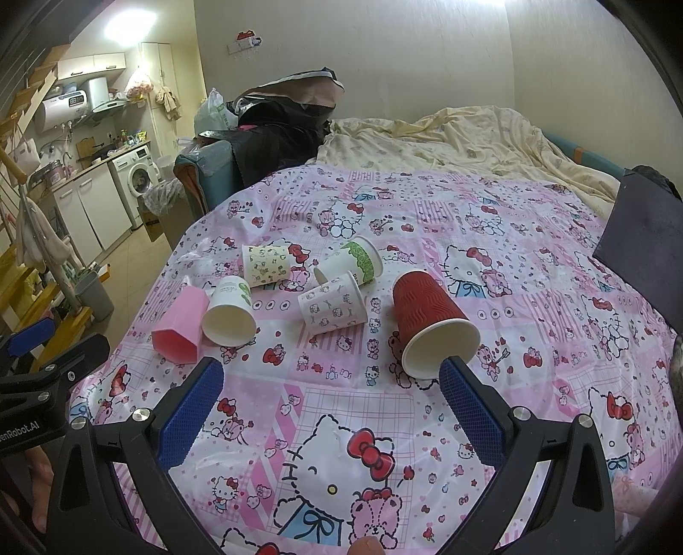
farther from camera (the yellow patterned cup located at (267, 265) vs the small printed cup located at (333, 305))	yellow patterned cup
the red ribbed cup located at (431, 320) depth (from camera) (centimetres)	23.6
straight-line distance the pink Hello Kitty cloth located at (341, 410) to the green-banded cup located at (354, 260) (centimetres)	19.7
3D dist the white cup located at (228, 311) to the yellow patterned cup located at (267, 265) (centimetres)	10.5
the pink Hello Kitty cloth located at (341, 410) distance from lens (centimetres)	25.3
camera depth of the white cup located at (228, 311) (centimetres)	29.7
distance from the pink faceted cup located at (182, 322) to the small printed cup located at (333, 305) (centimetres)	18.3
the pink faceted cup located at (182, 322) camera depth (centimetres)	27.6
